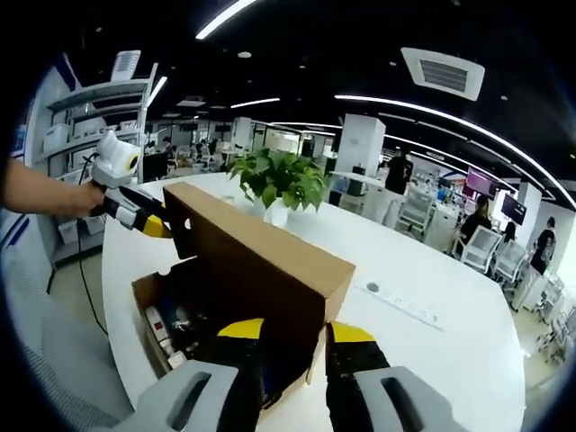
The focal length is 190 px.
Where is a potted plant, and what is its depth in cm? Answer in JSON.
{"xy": [284, 180], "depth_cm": 63.4}
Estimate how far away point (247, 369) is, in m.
0.058
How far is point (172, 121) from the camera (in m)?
4.516
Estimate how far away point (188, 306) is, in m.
0.297
